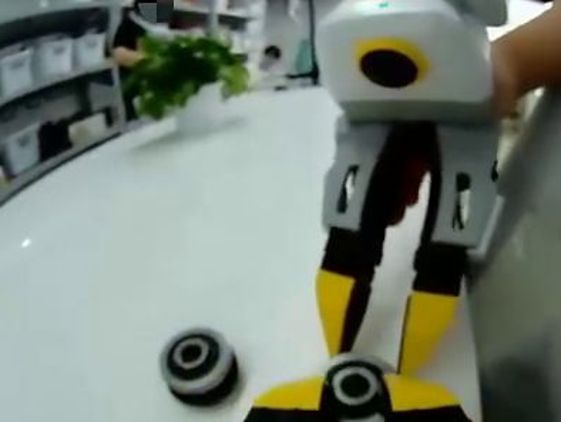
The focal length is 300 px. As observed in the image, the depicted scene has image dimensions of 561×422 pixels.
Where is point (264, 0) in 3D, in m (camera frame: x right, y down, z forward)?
(-0.464, -3.364, 4.044)

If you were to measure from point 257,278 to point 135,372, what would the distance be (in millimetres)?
112

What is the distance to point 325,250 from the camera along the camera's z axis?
5.85 inches

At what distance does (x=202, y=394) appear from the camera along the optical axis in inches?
4.88

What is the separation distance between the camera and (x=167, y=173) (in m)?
0.51

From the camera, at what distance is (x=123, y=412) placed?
12.9 centimetres

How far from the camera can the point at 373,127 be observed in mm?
147

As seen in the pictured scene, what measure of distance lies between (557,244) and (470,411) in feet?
0.41

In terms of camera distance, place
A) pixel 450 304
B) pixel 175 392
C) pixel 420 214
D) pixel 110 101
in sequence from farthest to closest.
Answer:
pixel 110 101 > pixel 420 214 > pixel 175 392 > pixel 450 304

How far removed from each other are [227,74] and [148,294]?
0.68 meters

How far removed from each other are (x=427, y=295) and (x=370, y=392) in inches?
1.92

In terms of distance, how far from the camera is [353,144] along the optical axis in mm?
152

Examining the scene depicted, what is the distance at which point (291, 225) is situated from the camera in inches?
11.14

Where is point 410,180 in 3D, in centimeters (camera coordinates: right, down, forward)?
(7.7, -1.9, 16.9)

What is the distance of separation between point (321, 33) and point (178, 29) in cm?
375.2

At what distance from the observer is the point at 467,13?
8.3cm

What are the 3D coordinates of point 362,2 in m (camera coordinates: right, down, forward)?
(0.025, -0.080, 0.092)

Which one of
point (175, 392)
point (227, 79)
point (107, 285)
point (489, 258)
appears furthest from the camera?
point (227, 79)

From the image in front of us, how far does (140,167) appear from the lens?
591mm

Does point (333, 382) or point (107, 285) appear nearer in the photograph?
point (333, 382)

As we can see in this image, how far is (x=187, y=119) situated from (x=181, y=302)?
0.68 m

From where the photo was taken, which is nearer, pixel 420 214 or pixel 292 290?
pixel 292 290

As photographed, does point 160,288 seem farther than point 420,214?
No
